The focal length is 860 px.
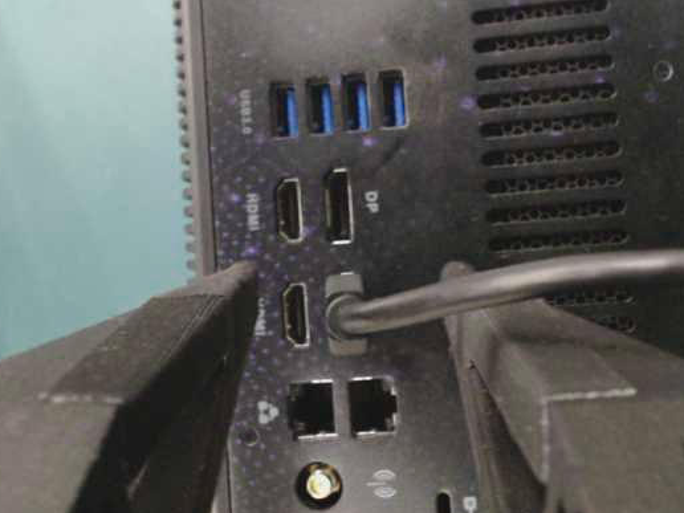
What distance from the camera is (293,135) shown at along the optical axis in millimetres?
195

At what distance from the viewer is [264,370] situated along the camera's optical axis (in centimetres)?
19.4

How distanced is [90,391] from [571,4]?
0.461 feet

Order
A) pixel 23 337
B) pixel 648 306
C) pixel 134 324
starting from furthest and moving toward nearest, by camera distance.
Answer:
pixel 23 337, pixel 648 306, pixel 134 324

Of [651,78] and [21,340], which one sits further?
[21,340]

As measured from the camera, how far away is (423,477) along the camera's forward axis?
0.613 feet

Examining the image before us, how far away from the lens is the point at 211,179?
19.8 centimetres

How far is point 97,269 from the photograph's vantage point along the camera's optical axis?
40.6cm

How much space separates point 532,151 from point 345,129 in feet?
0.14

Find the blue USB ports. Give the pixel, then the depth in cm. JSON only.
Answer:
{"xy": [355, 102], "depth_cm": 19.6}

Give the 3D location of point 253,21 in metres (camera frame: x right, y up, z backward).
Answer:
(-0.020, 0.053, -0.197)

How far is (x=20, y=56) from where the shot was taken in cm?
41.6

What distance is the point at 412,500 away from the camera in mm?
187

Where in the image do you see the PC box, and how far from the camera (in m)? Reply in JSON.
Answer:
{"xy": [574, 94], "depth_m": 0.187}

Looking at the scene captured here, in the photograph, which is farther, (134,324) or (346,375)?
(346,375)

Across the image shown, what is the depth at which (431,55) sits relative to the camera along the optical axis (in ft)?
0.62

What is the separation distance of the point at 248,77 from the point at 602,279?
10.7 centimetres

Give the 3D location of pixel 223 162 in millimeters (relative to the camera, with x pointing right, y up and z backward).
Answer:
(-27, 21, -198)
